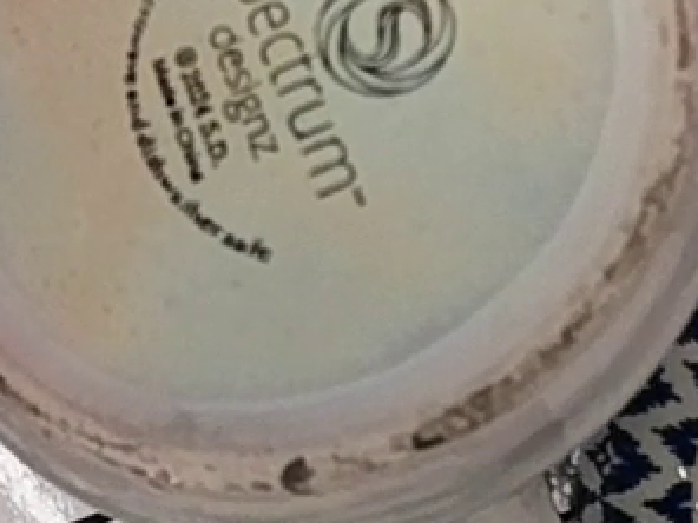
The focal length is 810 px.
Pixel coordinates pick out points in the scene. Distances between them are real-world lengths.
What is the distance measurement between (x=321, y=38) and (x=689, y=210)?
1.30 inches

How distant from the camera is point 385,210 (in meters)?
0.063

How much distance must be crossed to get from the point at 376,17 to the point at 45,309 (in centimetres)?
3.7

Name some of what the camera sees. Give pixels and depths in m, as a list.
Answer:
- white mug [284, 93]: 0.066 m

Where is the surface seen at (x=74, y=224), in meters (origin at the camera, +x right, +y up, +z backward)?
(-0.023, 0.003, -0.066)

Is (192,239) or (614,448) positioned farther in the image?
(614,448)

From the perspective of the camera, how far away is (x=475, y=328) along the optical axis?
0.197ft

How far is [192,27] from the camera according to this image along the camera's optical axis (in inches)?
2.64

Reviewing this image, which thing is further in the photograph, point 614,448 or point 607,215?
point 614,448

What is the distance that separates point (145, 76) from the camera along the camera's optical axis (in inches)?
2.65

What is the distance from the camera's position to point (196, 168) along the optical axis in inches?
2.60

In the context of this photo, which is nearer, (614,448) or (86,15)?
(86,15)

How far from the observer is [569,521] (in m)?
0.151

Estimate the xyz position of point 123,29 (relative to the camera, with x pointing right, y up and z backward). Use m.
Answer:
(-0.020, 0.020, -0.068)

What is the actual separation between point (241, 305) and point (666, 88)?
0.038 meters

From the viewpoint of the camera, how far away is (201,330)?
0.210 ft

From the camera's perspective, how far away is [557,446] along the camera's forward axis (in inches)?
2.44
